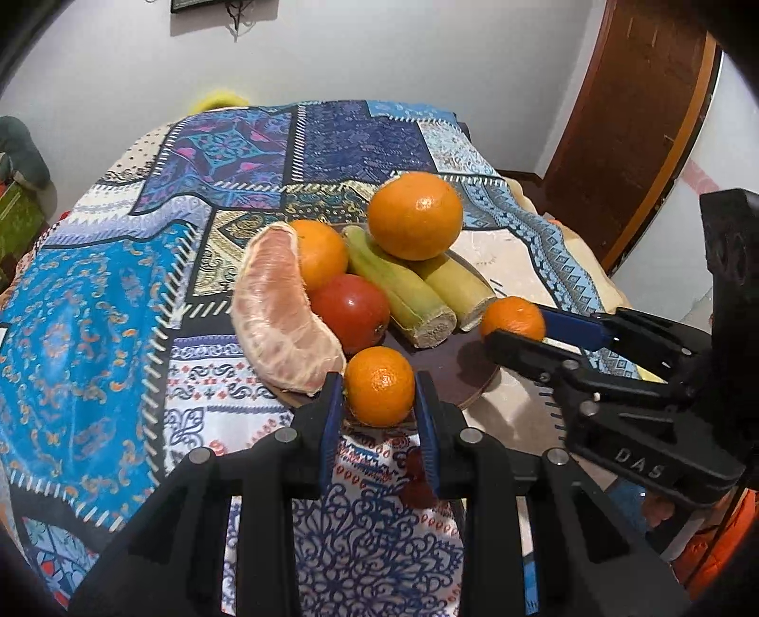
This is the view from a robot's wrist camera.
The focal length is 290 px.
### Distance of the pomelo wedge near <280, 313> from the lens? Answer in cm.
14.7 cm

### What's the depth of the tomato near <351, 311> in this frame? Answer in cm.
15.9 cm

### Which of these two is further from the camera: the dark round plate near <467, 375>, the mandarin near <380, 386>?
the dark round plate

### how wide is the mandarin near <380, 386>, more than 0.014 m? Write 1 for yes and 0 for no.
1

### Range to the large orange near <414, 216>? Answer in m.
0.177 m

